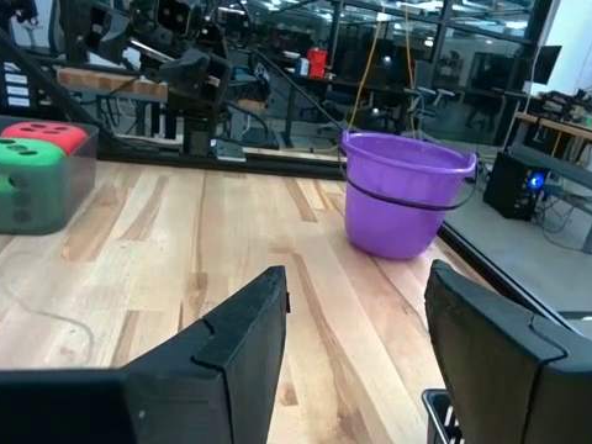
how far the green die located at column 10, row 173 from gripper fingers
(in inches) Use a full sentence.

The Euclidean distance from the gripper fingertips to the green die located at column 10, row 173 is 17.1 in.

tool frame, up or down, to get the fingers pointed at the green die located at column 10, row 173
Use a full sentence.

To aim directly at the green die located at column 10, row 173, the end effector must shift, in its own frame, down.

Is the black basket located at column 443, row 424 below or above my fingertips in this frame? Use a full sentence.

In the frame, the black basket located at column 443, row 424 is below the fingertips.

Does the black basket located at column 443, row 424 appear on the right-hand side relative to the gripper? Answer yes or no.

yes

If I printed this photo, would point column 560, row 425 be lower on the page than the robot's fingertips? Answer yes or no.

Yes.

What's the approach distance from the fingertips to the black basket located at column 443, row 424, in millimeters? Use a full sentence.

Moving straight along its axis, the tool tip reaches the level of the black basket located at column 443, row 424 after 82 mm.

